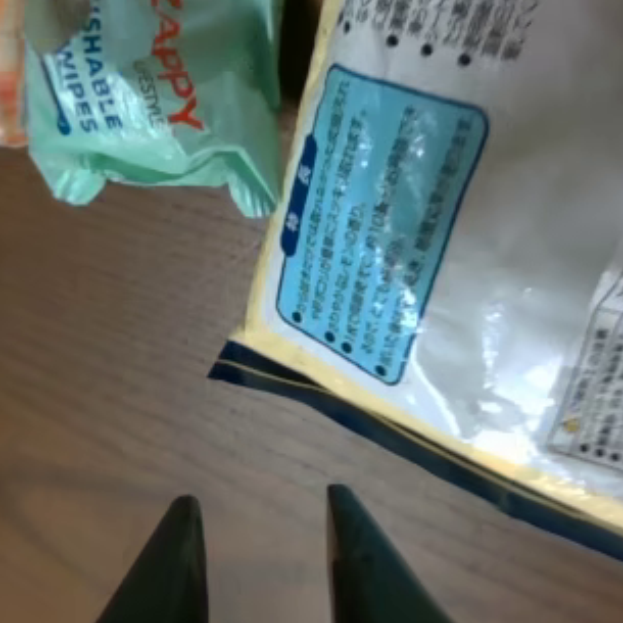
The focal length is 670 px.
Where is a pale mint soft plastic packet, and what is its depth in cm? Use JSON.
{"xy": [156, 90], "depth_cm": 12.6}
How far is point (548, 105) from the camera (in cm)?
10.4
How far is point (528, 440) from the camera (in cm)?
12.9
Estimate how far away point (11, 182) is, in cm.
20.0
